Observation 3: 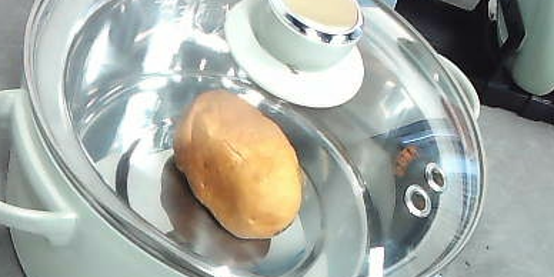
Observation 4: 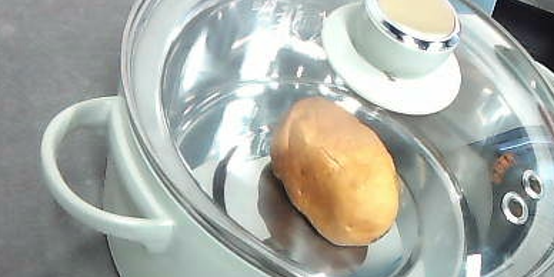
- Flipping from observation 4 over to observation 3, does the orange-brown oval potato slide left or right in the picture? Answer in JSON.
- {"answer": "left"}
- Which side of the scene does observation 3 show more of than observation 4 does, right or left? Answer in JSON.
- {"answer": "right"}
